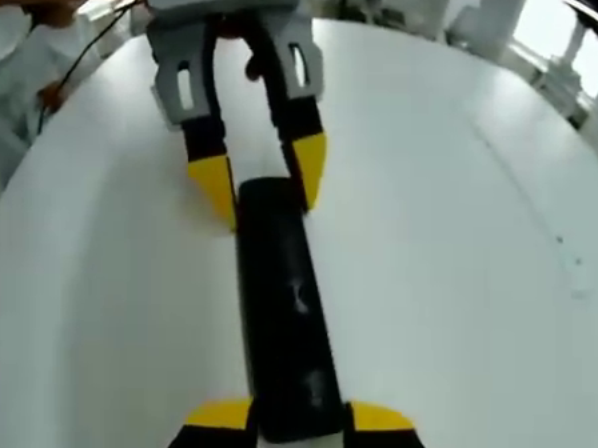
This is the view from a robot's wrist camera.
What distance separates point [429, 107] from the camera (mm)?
About 308 millimeters.
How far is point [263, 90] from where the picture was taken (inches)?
About 11.4 inches.
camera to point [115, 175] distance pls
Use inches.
About 7.8 inches.
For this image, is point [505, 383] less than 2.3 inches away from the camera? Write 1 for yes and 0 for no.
0
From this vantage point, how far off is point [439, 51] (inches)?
About 21.8 inches.
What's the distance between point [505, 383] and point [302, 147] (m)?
About 0.192 meters.
